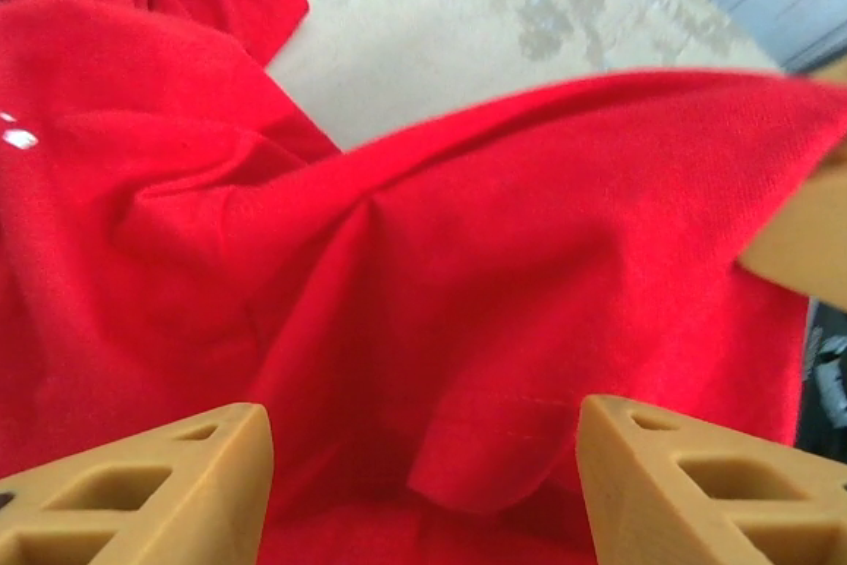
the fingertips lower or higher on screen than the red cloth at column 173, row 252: lower
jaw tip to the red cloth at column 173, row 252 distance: 92 mm
